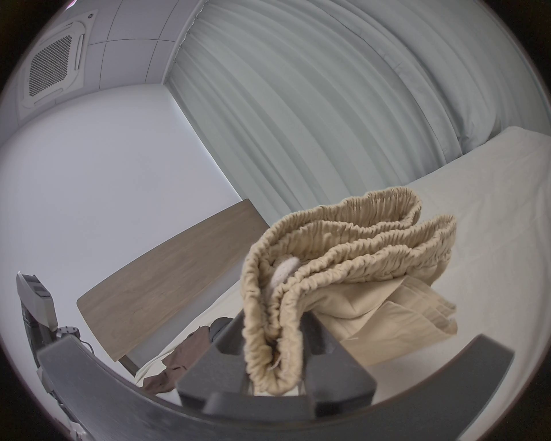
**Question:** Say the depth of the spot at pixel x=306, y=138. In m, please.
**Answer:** approximately 0.873 meters

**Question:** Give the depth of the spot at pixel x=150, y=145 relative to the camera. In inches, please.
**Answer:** approximately 38.5 inches

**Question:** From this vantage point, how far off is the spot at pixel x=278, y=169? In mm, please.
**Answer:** approximately 1075 millimeters

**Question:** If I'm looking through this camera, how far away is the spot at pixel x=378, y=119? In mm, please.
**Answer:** approximately 603 millimeters

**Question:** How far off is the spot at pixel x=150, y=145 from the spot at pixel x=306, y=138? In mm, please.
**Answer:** approximately 1301 millimeters

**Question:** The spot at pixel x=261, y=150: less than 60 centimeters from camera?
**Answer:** no

